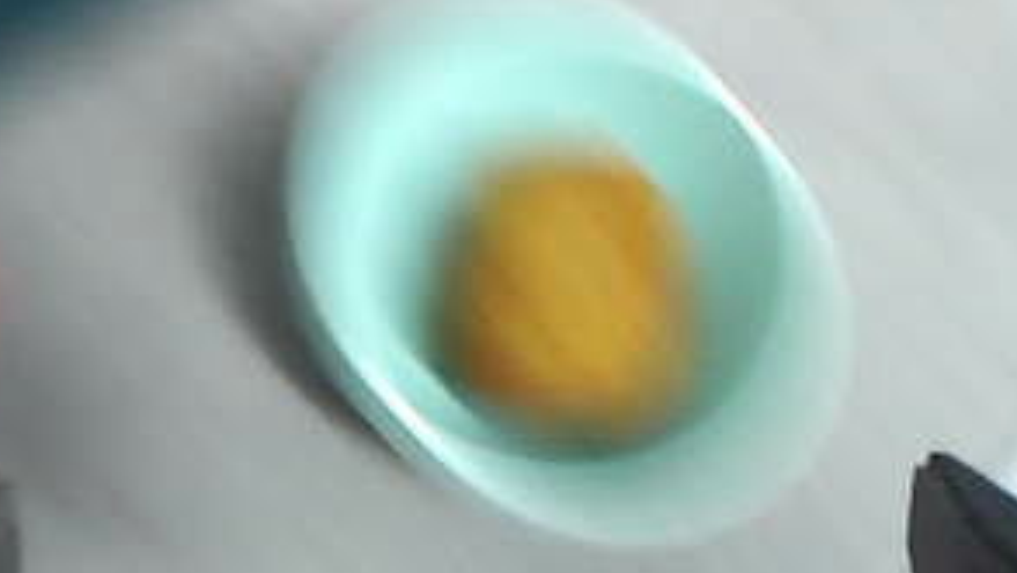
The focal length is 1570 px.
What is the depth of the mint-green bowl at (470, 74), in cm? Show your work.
Physical span: about 15.8 cm
Edges: (342, 51), (779, 488)
Span in the image = sqrt((779 - 342)^2 + (488 - 51)^2) = 618 px
Distance = focal length * physical span / span in the image = 1570 * 15.8 / 618 = 40.1 cm
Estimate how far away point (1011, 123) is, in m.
0.480
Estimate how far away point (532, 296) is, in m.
0.356
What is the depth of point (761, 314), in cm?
37.4
